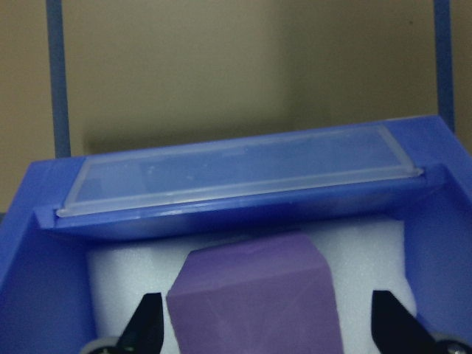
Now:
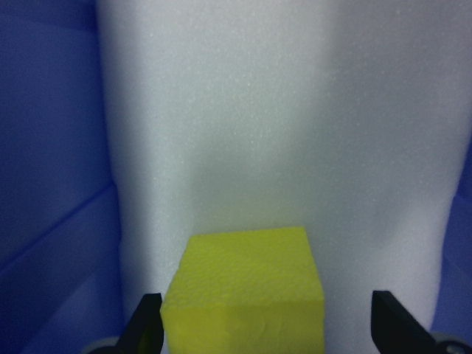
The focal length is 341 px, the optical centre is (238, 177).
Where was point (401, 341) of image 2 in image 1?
on the gripper
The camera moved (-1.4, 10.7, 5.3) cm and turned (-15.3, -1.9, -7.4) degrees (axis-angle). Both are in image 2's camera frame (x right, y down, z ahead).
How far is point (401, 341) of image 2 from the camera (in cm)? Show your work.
Same point in image 1: it moves with the camera, so can't triangulate
Depth by eye ≈ 11.5 cm
